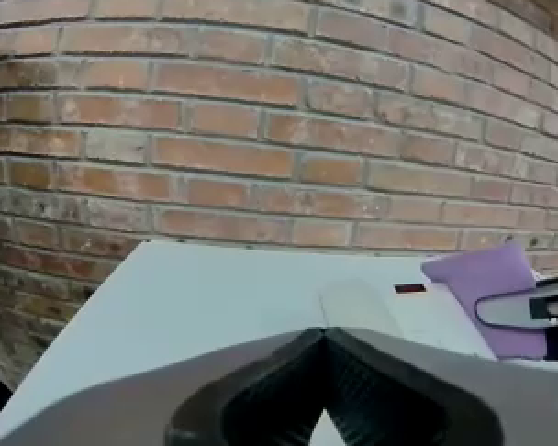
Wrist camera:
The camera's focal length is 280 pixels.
How far does the point at (x=417, y=312) lie from the point of view of this shot (m)? About 0.246 m
As seen in the photo, which lies farther from the camera: the point at (x=89, y=70) or the point at (x=529, y=417)? The point at (x=89, y=70)
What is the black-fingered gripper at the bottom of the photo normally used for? It is used for grasping and moving objects.
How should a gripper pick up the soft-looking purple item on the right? Pinch it gently by a free edge or corner, keeping clear of the grey and black object beside it, and lift slowly.
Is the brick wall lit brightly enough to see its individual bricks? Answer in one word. Yes
